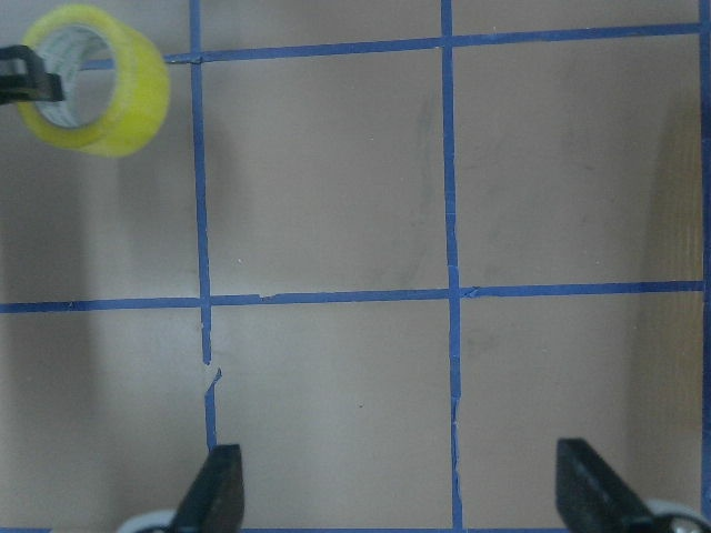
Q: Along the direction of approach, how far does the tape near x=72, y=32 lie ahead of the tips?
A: 27.0 centimetres
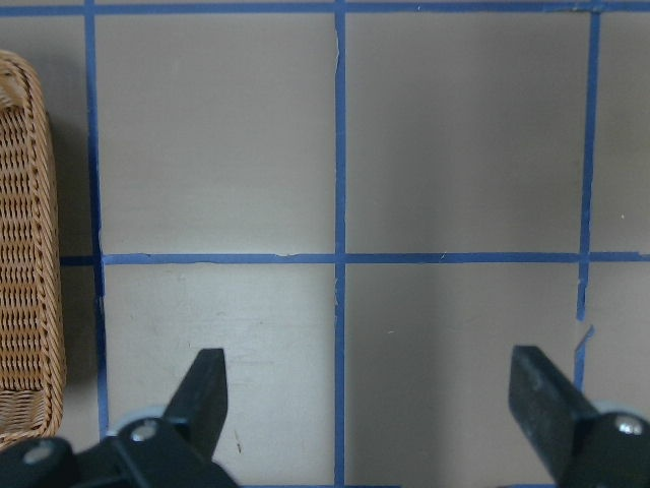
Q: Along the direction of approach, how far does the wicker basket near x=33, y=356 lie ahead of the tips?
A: 27.8 centimetres
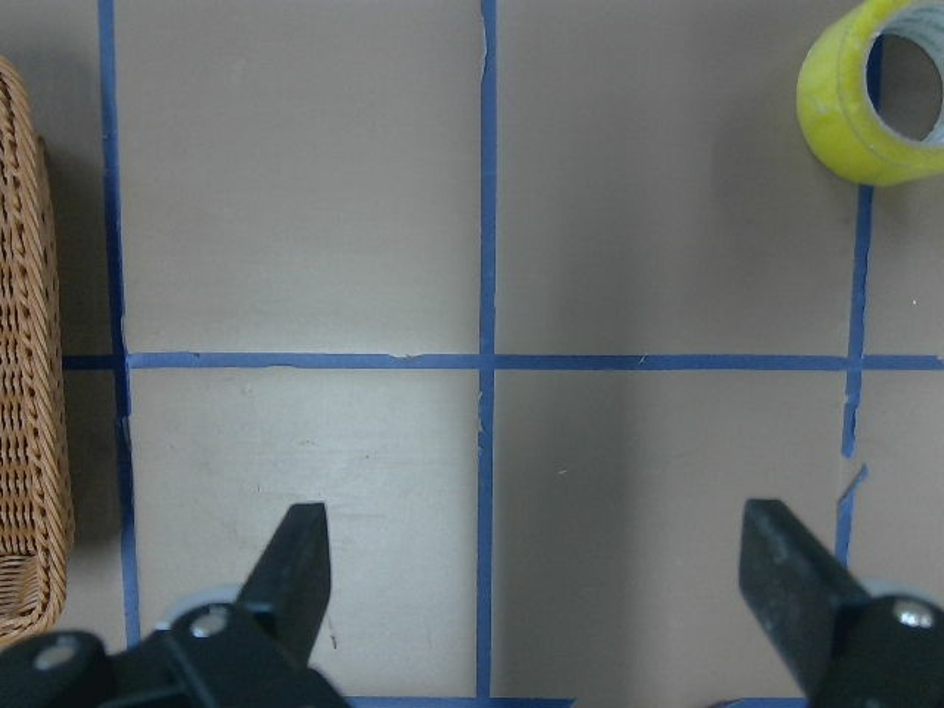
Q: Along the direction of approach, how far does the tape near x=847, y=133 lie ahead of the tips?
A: 26.3 centimetres
